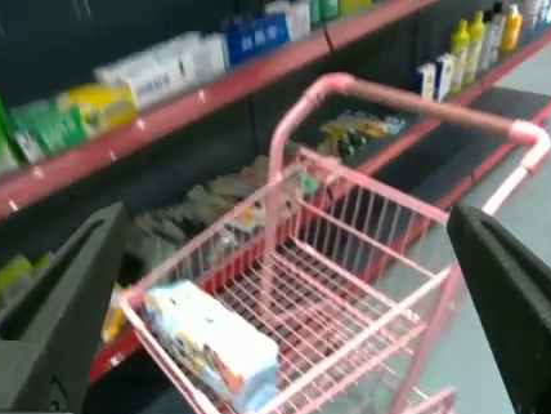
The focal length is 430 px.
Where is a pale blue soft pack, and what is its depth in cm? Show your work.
Location: (210, 339)
Edge pixels: (189, 369), (236, 313)
Apparent span = √((236 − 189)² + (369 − 313)²) = 73 px
Actual span ≈ 11.1 cm
Depth = focal length × actual span ÷ apparent span = 430 × 11.1 ÷ 73 = 65.4 cm
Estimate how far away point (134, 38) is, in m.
0.933
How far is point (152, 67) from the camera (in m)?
0.694
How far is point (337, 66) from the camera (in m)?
1.261
